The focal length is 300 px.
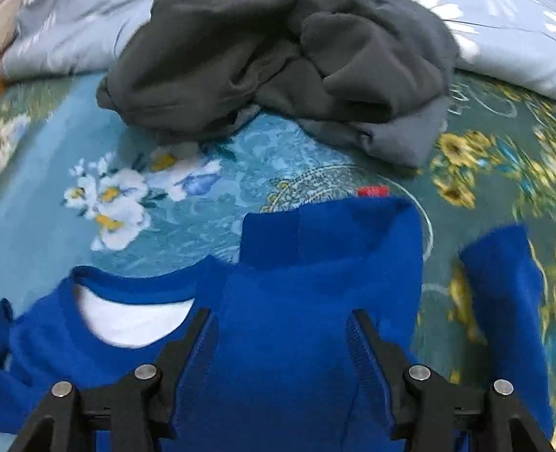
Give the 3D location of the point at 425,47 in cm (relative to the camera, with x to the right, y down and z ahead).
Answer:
(16.3, -20.0, 26.0)

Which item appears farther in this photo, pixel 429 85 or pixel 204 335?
pixel 429 85

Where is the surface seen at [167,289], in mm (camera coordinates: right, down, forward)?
(-82, 47, 210)

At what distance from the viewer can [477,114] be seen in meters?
0.283

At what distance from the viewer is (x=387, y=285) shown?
0.586 ft

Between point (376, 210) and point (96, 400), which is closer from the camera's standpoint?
point (96, 400)

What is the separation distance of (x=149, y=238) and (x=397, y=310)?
226mm

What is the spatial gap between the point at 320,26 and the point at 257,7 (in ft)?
0.223

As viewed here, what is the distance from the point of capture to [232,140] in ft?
1.014

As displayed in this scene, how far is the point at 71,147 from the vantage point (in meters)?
0.368

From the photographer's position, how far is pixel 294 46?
0.309m

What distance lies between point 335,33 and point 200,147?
188 mm

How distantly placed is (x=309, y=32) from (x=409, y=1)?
0.494ft

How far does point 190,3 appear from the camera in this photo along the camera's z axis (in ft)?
0.693

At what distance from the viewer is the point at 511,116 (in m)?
0.277

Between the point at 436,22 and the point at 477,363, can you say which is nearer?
the point at 477,363

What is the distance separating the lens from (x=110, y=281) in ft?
0.731

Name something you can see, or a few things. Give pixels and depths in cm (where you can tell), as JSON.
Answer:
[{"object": "floral teal bedspread", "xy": [196, 204], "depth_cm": 27.9}, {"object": "pale flowered quilt", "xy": [555, 38]}]
